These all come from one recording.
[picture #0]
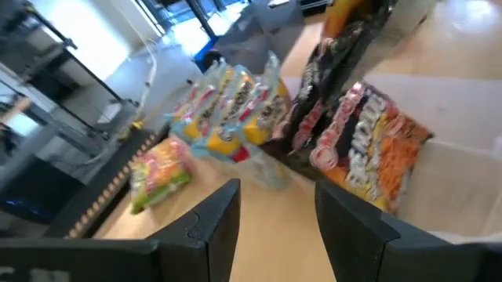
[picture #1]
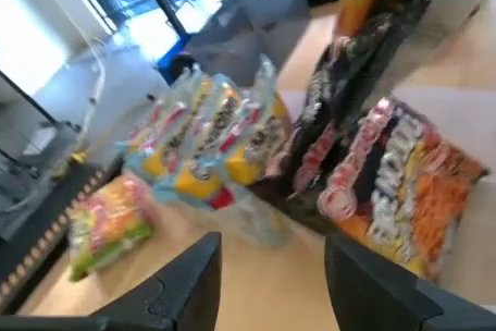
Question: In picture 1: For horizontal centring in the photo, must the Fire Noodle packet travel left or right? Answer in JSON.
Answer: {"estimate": "left"}

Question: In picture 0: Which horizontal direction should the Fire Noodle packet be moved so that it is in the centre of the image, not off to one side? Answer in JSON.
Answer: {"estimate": "left"}

